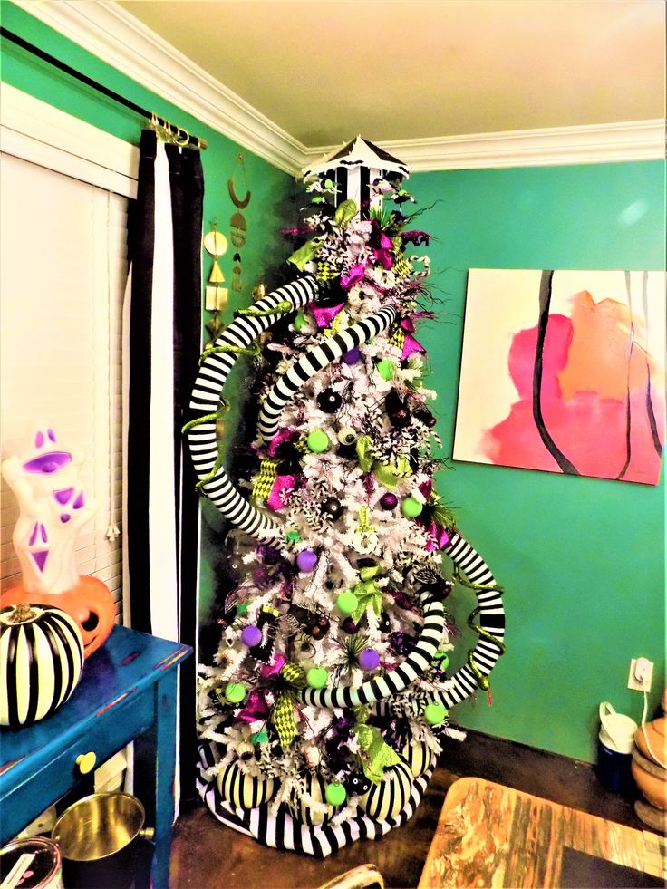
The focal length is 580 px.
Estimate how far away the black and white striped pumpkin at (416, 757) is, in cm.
211.5
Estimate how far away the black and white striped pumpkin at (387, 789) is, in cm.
196.6
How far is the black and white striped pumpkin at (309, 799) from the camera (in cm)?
188.6
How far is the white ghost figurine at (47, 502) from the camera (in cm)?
126.1
